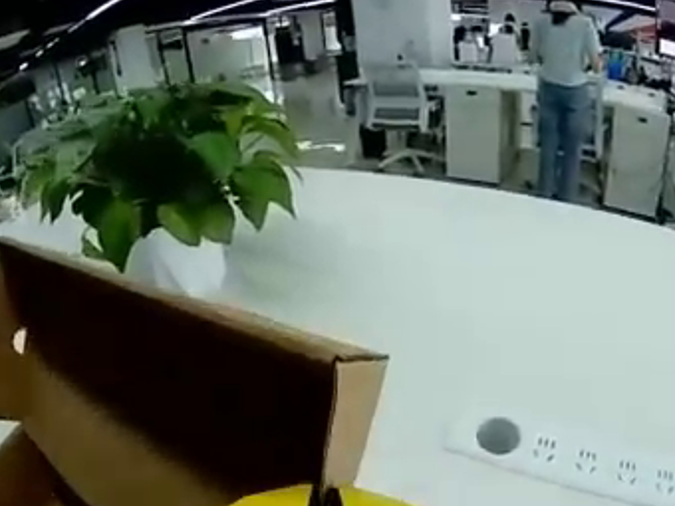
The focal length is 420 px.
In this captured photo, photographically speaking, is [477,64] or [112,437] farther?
[477,64]

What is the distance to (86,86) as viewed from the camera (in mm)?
5168

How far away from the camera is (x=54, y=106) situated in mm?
4932

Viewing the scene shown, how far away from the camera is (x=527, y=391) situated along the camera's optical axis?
36.8 centimetres

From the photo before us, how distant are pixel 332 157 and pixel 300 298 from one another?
3539mm

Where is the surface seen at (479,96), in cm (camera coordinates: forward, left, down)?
(267.8, -98.7, -111.0)

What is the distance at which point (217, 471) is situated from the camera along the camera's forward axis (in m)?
0.160

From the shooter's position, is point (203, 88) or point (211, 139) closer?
point (211, 139)

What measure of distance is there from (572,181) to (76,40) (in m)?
6.524

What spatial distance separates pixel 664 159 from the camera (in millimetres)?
2127

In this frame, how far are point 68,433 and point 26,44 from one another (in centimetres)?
679.2

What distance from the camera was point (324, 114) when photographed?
4818mm

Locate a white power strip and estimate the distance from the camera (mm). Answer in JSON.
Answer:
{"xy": [594, 467], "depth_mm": 278}

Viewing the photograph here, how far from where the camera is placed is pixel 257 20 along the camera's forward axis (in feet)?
17.530

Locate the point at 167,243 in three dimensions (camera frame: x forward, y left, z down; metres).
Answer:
(0.509, 0.217, -0.016)

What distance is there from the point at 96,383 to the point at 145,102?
333mm

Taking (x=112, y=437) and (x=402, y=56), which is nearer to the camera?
(x=112, y=437)

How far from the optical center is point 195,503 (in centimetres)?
16.1
